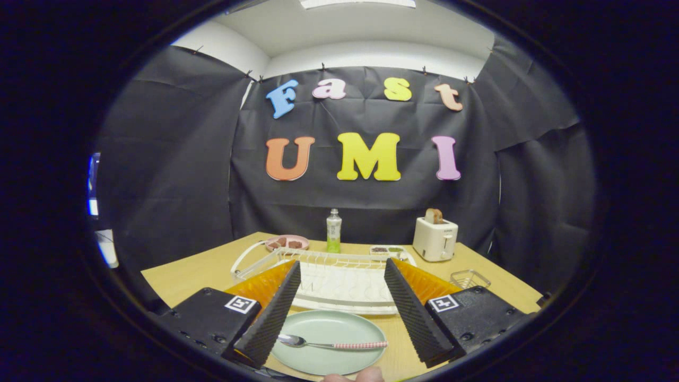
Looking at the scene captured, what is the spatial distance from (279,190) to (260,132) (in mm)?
500

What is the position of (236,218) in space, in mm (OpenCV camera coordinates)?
(-744, 185, 994)

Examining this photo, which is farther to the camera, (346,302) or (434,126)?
(434,126)

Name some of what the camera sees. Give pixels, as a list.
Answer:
- small wire basket [469, 278]
- pale green plate [332, 327]
- white wire dish rack [339, 281]

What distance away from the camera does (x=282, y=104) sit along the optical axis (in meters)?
1.011

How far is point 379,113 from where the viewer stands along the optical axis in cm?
94.4

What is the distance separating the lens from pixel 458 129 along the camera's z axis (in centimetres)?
83.4

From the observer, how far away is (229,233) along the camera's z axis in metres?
0.965

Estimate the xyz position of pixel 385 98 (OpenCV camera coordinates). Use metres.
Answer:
(0.275, -0.735, 0.938)

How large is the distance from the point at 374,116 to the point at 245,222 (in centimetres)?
115.4

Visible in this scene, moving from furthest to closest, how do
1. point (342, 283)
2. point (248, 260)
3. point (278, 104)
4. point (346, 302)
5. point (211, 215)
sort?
point (278, 104)
point (211, 215)
point (248, 260)
point (342, 283)
point (346, 302)

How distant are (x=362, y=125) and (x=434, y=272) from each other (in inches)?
37.46

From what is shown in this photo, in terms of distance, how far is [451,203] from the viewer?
0.859 meters

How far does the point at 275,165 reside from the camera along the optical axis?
39.88 inches

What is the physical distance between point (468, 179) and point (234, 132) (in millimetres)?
1629

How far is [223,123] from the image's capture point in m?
0.857

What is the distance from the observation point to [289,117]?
3.334ft

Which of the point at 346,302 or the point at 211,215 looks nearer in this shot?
the point at 346,302
